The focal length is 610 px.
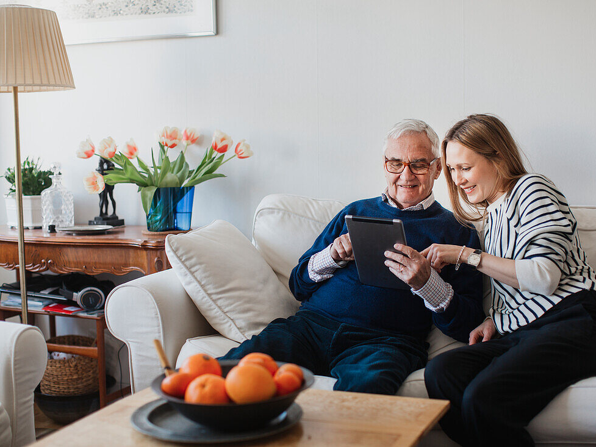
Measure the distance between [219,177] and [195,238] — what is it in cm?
77

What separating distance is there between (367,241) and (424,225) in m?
0.30

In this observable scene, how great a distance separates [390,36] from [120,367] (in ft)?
6.27

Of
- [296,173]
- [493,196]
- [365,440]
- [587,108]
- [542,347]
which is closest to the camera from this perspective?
[365,440]

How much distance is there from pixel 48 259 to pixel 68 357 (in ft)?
1.50

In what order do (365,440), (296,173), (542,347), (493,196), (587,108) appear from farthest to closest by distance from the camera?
(296,173) → (587,108) → (493,196) → (542,347) → (365,440)

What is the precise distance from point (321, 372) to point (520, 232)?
0.69 metres

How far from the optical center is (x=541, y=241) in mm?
1605

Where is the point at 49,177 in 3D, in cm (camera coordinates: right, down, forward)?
(-112, -21, 274)

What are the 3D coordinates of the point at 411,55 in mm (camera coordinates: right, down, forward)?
(445, -660, 2385)

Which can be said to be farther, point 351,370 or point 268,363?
point 351,370

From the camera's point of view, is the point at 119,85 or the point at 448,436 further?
the point at 119,85

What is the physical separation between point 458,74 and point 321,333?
116cm

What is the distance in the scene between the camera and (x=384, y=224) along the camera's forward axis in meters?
1.62

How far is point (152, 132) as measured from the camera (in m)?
2.79

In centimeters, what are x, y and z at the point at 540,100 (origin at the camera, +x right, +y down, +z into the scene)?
(89, -45, 224)

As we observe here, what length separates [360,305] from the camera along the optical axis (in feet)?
6.11

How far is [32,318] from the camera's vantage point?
2955mm

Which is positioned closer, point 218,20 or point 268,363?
point 268,363

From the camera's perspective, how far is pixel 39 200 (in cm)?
273

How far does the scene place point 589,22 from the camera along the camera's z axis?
2161mm

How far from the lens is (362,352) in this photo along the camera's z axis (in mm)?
1712

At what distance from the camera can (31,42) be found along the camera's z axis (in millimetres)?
2180
